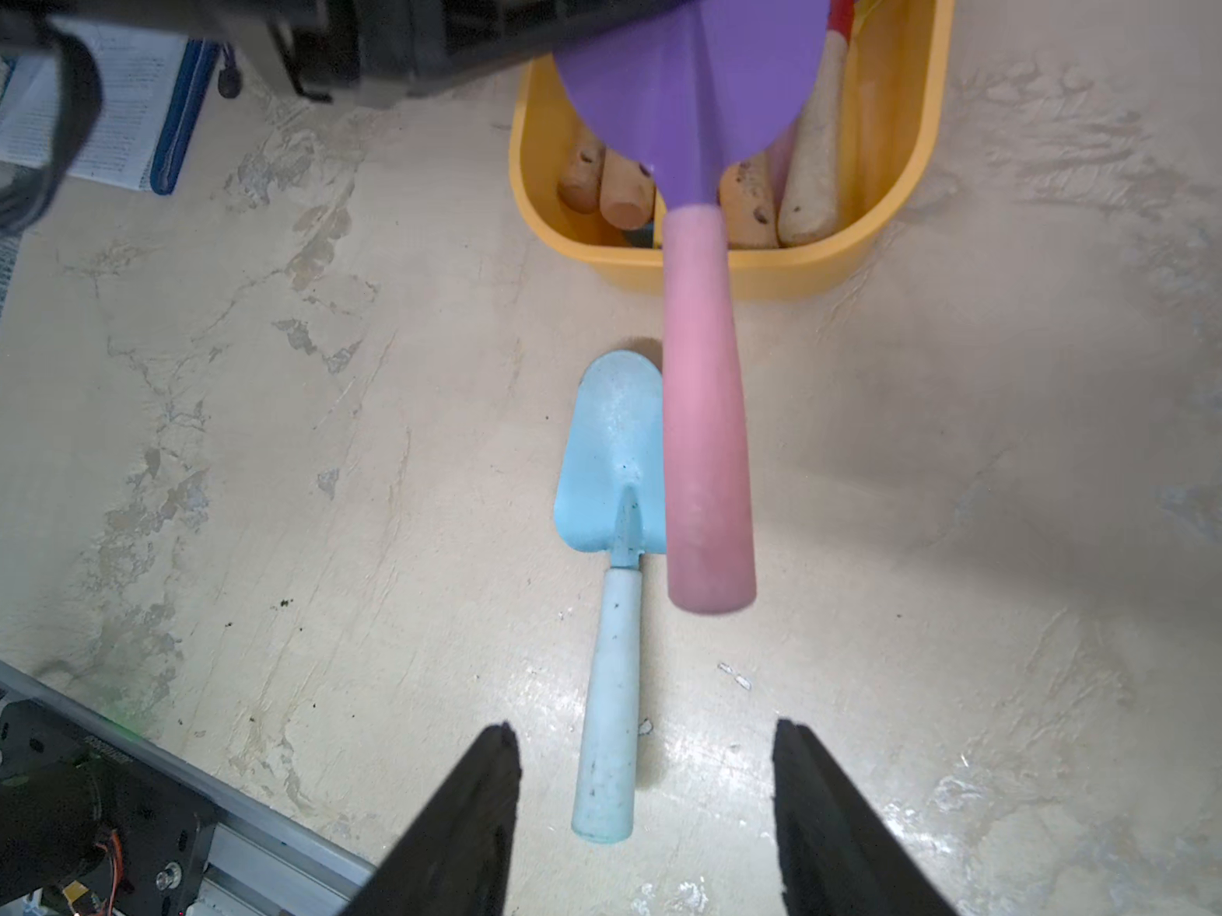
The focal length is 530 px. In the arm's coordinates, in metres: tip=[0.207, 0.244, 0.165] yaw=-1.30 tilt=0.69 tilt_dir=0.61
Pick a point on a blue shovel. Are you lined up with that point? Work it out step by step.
Blue shovel: pixel (612, 491)
Spot straight below the gripper: (734, 643)
Gap right in the image: about -0.057 m
Gap up in the image: about 0.067 m
Image right, in the arm's axes = (cos(yaw), sin(yaw)) = (cos(-1.30), sin(-1.30)) = (0.267, -0.964)
Image up, in the arm's axes = (-sin(yaw), cos(yaw)) = (0.964, 0.267)
Move = gap right * image right + gap up * image up = -0.057 * (0.267, -0.964) + 0.067 * (0.964, 0.267) = (0.049, 0.073) m
Goal = tip + move = (0.207, 0.244) + (0.049, 0.073) = (0.256, 0.317) m
Distance to move = sqrt(0.049^2 + 0.073^2) = 0.088 m
Lined up (within 0.02 m)? 0.088 >= 0.02, so no
